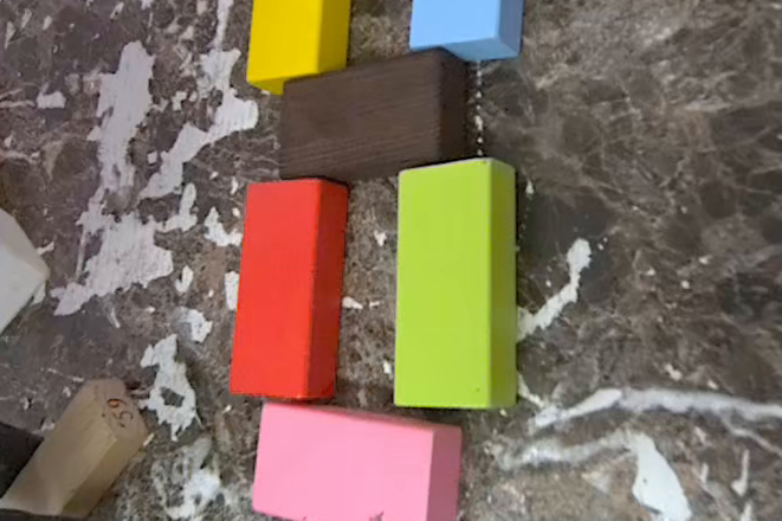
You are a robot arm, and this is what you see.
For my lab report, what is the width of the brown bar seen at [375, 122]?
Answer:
Approximately 3.2 cm
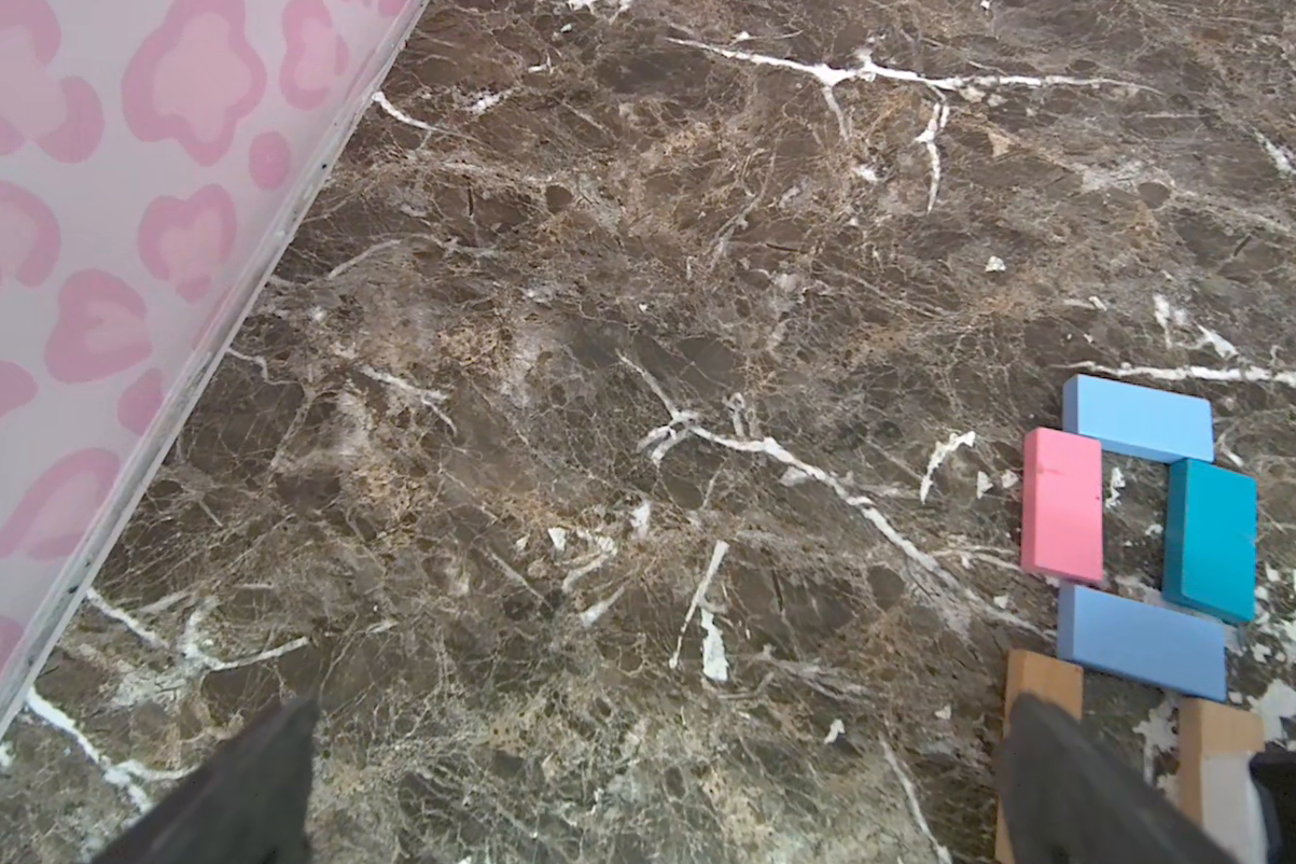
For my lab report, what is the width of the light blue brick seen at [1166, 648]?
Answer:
Approximately 3.0 cm
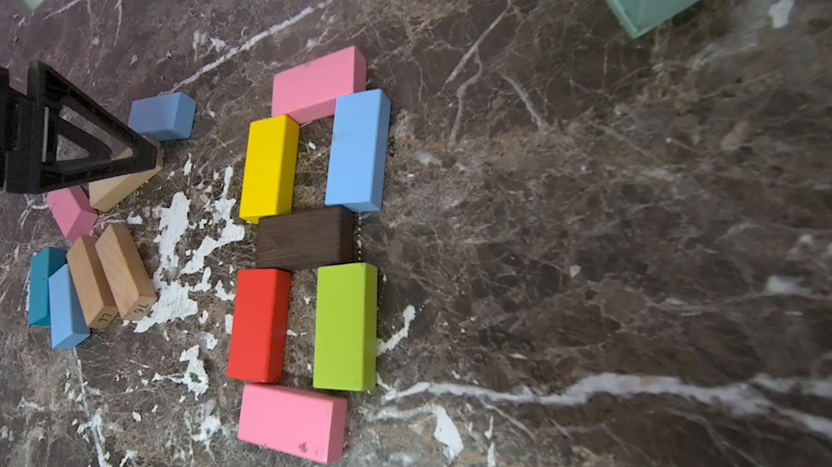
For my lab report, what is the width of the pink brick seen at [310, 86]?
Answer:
Approximately 3.4 cm
